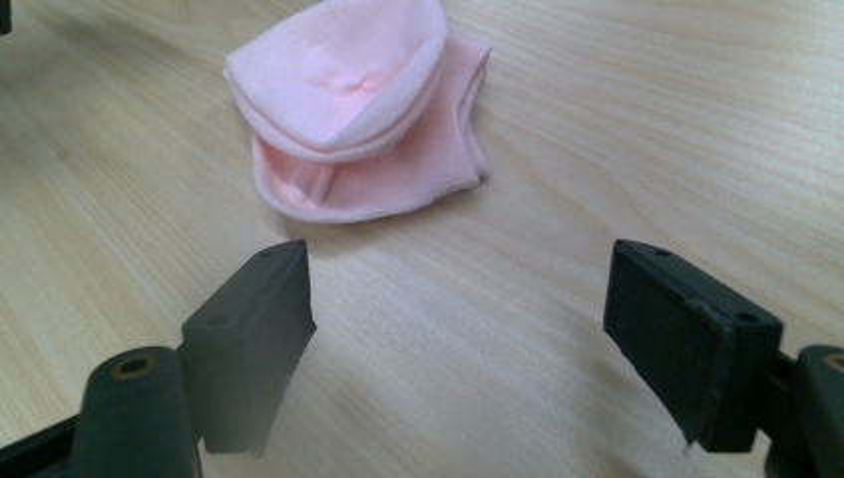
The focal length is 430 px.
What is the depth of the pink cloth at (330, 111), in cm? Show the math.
Real size: about 7.9 cm
Edges: (241, 111), (468, 111)
Size in pixels = 468 - 241 = 227 px
Distance = focal length * real size / size in pixels = 430 * 7.9 / 227 = 15.0 cm
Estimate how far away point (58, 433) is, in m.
0.056
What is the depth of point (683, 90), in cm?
16.0
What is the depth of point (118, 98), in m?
0.196
